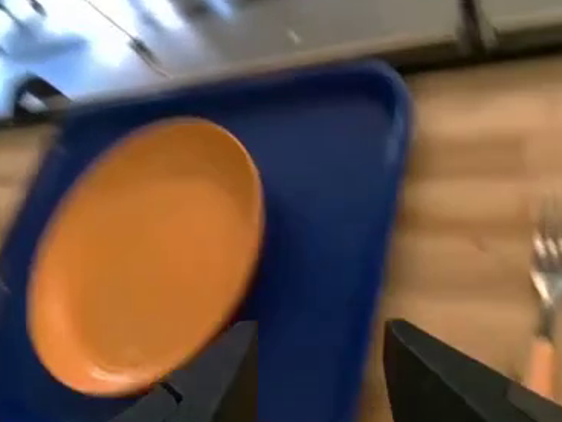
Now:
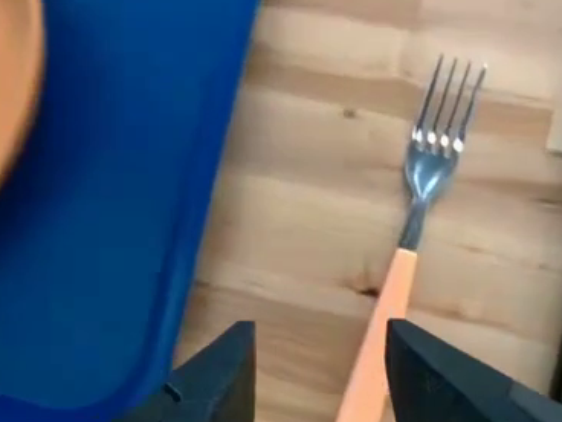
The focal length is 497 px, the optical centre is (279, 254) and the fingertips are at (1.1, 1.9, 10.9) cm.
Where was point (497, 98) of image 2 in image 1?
out of view
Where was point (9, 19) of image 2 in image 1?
[240, 208]
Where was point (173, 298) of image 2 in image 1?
[347, 391]
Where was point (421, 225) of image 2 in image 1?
[553, 321]
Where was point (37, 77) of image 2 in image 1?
[258, 239]
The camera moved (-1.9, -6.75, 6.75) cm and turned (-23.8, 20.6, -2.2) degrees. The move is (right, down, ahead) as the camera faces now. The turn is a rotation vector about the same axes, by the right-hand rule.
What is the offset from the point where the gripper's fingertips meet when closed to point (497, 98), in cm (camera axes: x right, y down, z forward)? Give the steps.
Same point in image 1: out of view, so can't triangulate
Depth by eye ≈ 23.7 cm
Right of the camera = (x - centre x) · depth / focal length = (497 - 279) · 23.7 / 497 = 10.4 cm
Down from the camera = (y - centre y) · depth / focal length = (98 - 254) · 23.7 / 497 = -7.4 cm
Offset = (right, down, depth) - fingertips = (10.4, -7.4, 23.7) - (1.1, 1.9, 10.9) = (9.3, -9.3, 12.8) cm
Between the fingers? no
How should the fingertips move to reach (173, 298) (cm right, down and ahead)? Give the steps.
Same point in image 1: (347, 391)
Lens distortion: small
Without the rotation = (347, 391) rotated by (23.8, -20.6, 2.2) degrees = (163, 178)
Parallax in y = 178 - 298 = -120 px
Pixels from centre = 178 - 254 = -76 px
Depth = (focal length · move down - pixels from centre · move ahead) / parallax = (497 · (-6.75) - (-76) · 6.75) / (-120) = (-3354.75 - (-513)) / (-120) = -2841.75 / (-120) = 23.7 cm
Right of the camera = (x - centre x) · depth / focal length = (173 - 279) · 23.7 / 497 = -5.1 cm
Down from the camera = (y - centre y) · depth / focal length = (298 - 254) · 23.7 / 497 = 2.1 cm
Offset = (right, down, depth) - fingertips = (-5.1, 2.1, 23.7) - (1.1, 1.9, 10.9) = (-6.2, 0.2, 12.8) cm
Between the fingers? no
